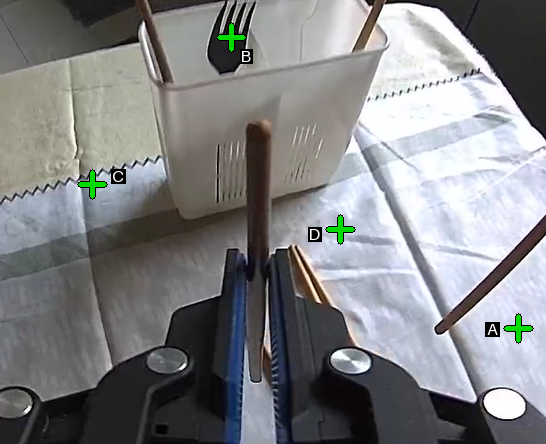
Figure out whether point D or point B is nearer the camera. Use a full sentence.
Of point B and point D, the one in front from the camera's view is point B.
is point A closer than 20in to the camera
Yes
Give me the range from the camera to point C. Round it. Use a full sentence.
The camera's distance to point C comes out to 15in.
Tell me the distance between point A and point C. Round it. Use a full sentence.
The estimated distance from point C to point A is 15in.
